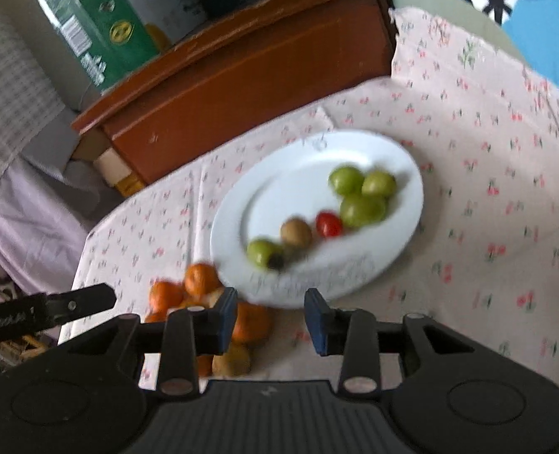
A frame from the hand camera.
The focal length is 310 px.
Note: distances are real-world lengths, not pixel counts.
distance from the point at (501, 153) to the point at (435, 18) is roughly 15.5 cm
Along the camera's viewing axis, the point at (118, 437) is 3.9 cm out.
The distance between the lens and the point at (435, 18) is 24.0 cm.
